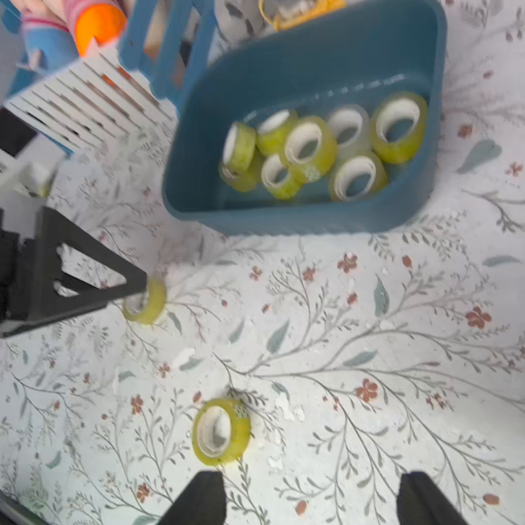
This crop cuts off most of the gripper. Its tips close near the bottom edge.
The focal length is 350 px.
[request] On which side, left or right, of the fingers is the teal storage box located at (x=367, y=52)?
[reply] My answer: right.
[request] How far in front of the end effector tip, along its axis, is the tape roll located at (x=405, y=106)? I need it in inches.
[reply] Close to 10.0 in.
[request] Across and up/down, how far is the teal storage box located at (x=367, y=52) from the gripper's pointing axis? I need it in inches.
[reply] The gripper should go 1.8 in right and 5.1 in up.
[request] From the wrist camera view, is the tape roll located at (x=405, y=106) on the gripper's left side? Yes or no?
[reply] No.
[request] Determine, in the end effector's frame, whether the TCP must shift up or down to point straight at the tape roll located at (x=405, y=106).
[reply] To aim directly at the tape roll located at (x=405, y=106), the end effector must shift, in its own frame, up.
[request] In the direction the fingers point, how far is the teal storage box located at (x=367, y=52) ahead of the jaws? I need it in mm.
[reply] 290 mm forward.
